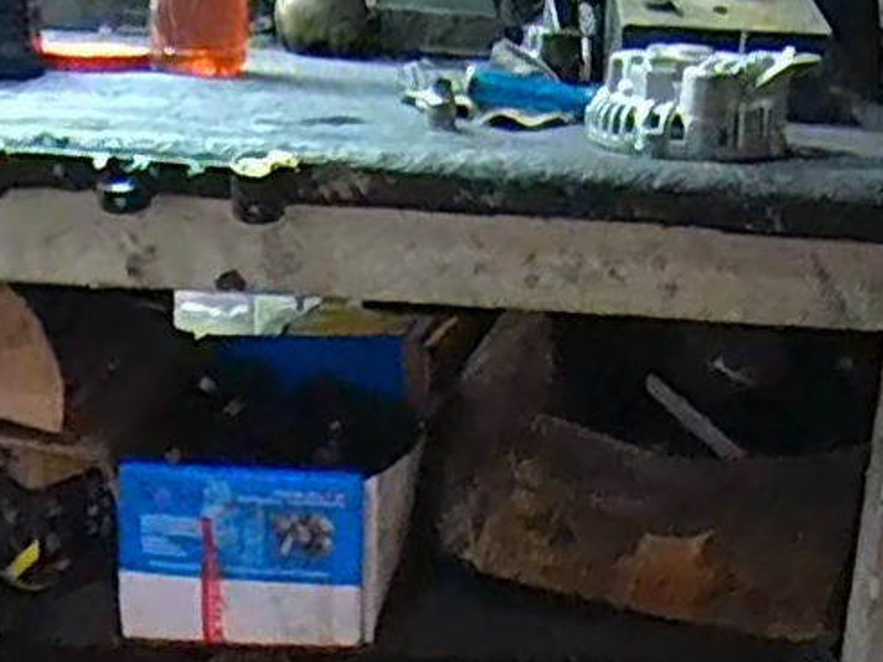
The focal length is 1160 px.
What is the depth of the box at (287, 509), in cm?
96.8
